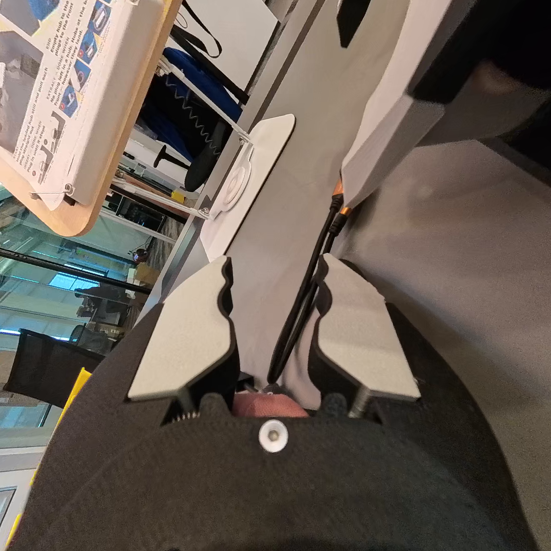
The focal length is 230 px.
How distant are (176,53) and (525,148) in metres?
2.145

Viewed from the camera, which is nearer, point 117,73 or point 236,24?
point 117,73

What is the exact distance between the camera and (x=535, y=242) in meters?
0.085

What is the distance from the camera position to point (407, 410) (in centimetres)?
5.7

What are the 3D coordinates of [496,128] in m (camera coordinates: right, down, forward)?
(0.082, -0.055, 0.086)

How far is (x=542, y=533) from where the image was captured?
0.064m

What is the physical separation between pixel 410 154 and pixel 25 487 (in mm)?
5738

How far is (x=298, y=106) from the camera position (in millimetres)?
296

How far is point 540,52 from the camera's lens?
62mm

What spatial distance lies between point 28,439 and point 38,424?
228mm

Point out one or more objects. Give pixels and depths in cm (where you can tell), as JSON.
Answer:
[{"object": "plugs", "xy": [339, 203]}, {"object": "cable", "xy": [301, 301]}, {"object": "instruction sheet", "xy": [74, 98], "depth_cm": 24.9}]

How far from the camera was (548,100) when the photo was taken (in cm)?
8.3

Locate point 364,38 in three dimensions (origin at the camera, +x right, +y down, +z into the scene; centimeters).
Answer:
(8.7, -23.1, 22.5)

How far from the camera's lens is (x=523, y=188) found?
0.093 meters

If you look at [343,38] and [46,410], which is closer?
[343,38]

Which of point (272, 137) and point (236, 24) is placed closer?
point (272, 137)

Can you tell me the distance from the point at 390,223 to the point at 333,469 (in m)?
0.125

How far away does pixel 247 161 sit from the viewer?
35.2 cm
